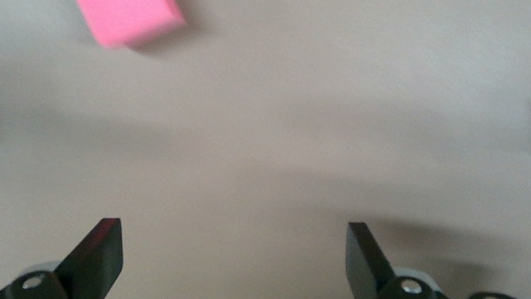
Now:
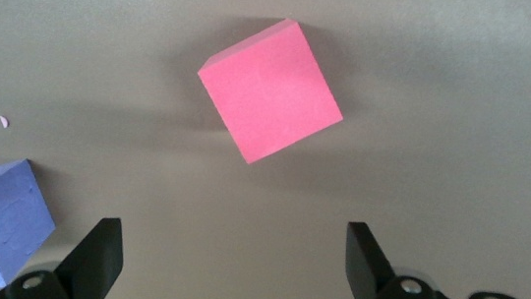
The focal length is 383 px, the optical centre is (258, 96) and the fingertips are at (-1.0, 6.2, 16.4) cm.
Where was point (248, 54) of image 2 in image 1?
out of view
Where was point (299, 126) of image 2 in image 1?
[138, 18]
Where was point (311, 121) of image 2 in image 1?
[148, 15]
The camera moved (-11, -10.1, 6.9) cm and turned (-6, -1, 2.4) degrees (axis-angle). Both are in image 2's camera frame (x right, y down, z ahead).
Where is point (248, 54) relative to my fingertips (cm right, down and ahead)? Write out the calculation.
Match in image 1: out of view, so can't triangulate
Depth ≈ 20.1 cm
Right of the camera = (x − centre x) × depth ÷ focal length = (248 − 258) × 20.1 ÷ 383 = -0.5 cm
Down from the camera = (y − centre y) × depth ÷ focal length = (54 − 96) × 20.1 ÷ 383 = -2.2 cm
From the fingertips = (right, down, depth) − fingertips = (-0.5, -2.2, 20.1) − (-1.0, 6.2, 16.4) = (0.5, -8.4, 3.7) cm
Between the fingers? no
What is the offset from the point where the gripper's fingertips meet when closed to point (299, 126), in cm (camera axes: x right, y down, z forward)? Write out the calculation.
Match in image 1: (138, 18)
Lens distortion: small
Without the rotation = (138, 18) rotated by (6, 1, -2.4) degrees = (138, -19)
Shift in x = 138 − 299 = -161 px
Pixels from centre = 138 − 258 = -120 px
Depth = (focal length × move right − pixels from centre × move ahead) ÷ shift = (383 × (-11) − (-120) × 6.9) ÷ (-161) = (-4213 − (-828)) ÷ (-161) = -3385 ÷ (-161) = 21.0 cm
Right of the camera = (x − centre x) × depth ÷ focal length = (299 − 258) × 21.0 ÷ 383 = 2.2 cm
Down from the camera = (y − centre y) × depth ÷ focal length = (126 − 96) × 21.0 ÷ 383 = 1.6 cm
From the fingertips = (right, down, depth) − fingertips = (2.2, 1.6, 21.0) − (-1.0, 6.2, 16.4) = (3.2, -4.6, 4.6) cm
Between the fingers? no
